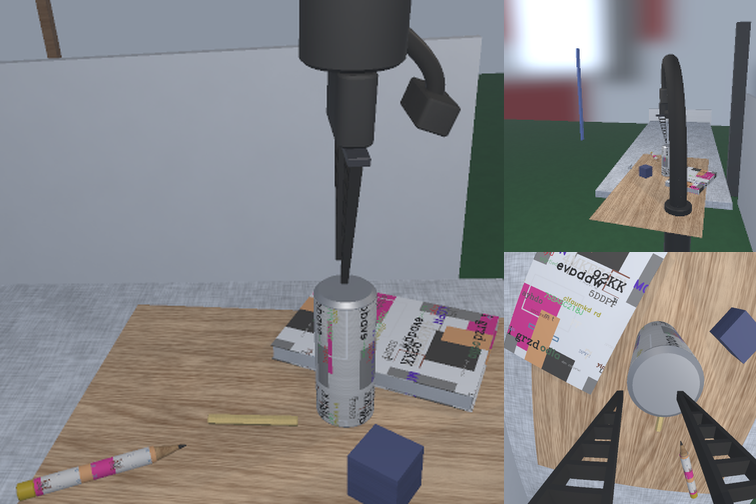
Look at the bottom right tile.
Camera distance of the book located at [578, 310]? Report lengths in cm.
about 24.2 cm
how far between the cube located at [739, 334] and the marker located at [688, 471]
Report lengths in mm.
about 230 mm
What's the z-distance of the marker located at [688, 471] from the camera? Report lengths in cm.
about 32.6 cm
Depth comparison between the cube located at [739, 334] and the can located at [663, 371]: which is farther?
the cube
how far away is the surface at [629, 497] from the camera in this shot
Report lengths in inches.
about 15.1 in
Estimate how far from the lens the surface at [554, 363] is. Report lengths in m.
about 0.269 m
